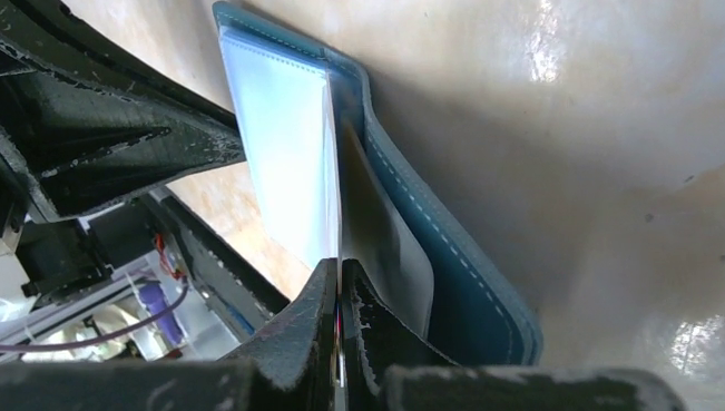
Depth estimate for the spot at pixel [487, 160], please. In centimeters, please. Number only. 11.0
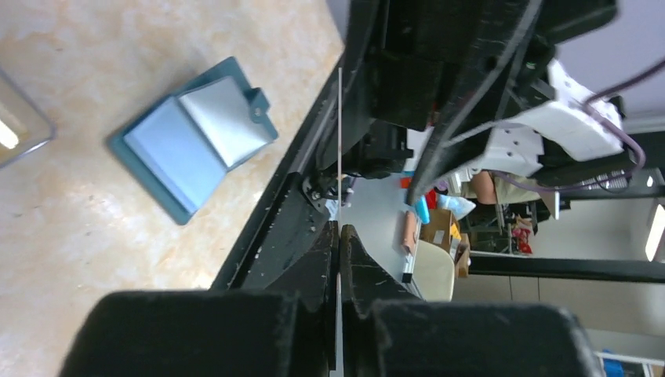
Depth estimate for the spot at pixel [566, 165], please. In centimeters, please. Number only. 46.7
